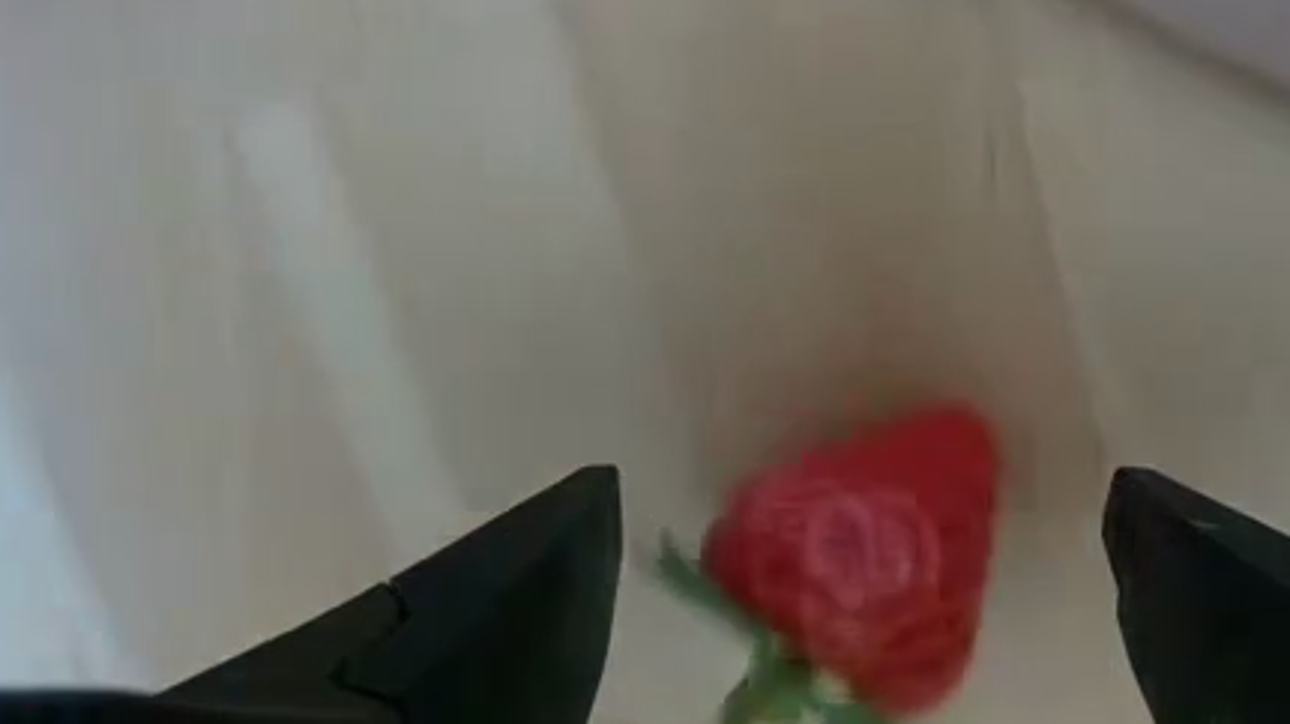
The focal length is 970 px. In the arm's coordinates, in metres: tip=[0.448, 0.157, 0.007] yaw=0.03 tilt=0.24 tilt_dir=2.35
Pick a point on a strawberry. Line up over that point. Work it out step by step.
Strawberry: pixel (854, 557)
Spot straight below the gripper: (870, 510)
Gap right in the image ≈ -0.001 m
Gap up in the image ≈ -0.003 m
Image right, in the arm's axes = (cos(yaw), sin(yaw)) = (cos(0.03), sin(0.03)) = (1.000, 0.030)
Image up, in the arm's axes = (-sin(yaw), cos(yaw)) = (-0.030, 1.000)
Move = gap right × image right + gap up × image up = -0.001 × (1.000, 0.030) + (-0.003) × (-0.030, 1.000) = (-0.001, -0.003) m
Target = tip + move = (0.448, 0.157) + (-0.001, -0.003) = (0.447, 0.154) m
Length of the move = √((-0.001)² + (-0.003)²) = 0.003 m
Lined up before the move (within 0.02 m)? 0.003 < 0.02, so yes
